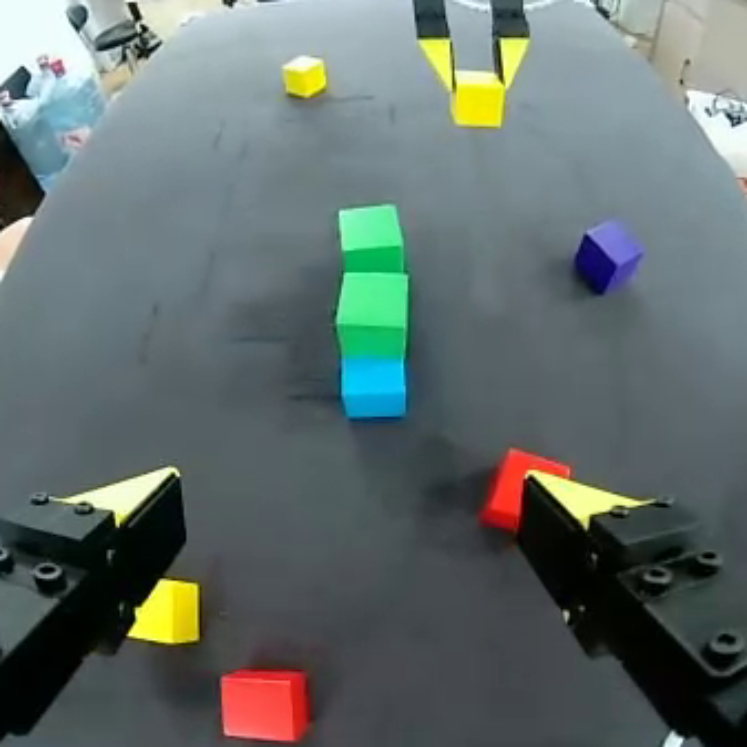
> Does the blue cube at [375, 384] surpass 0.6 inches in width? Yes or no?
Yes
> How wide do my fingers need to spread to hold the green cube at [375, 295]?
~1.2 inches
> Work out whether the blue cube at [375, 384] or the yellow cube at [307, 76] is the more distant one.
The yellow cube
